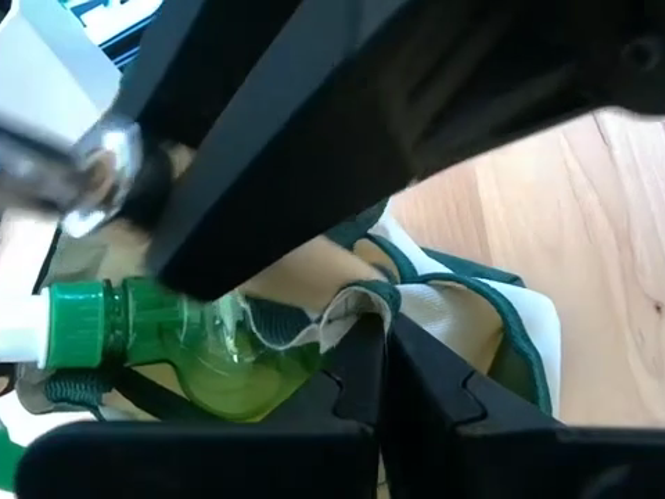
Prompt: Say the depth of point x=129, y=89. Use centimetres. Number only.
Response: 6.1

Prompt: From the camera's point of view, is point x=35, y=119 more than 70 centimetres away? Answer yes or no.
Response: No

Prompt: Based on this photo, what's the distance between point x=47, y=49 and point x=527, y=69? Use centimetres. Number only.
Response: 43.1

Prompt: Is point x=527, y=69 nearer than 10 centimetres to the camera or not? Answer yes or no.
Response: Yes

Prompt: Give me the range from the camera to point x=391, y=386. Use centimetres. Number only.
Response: 8.7

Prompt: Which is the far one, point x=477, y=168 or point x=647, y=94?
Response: point x=477, y=168

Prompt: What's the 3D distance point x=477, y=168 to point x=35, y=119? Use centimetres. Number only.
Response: 37.6

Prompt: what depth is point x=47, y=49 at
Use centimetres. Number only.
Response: 37.2

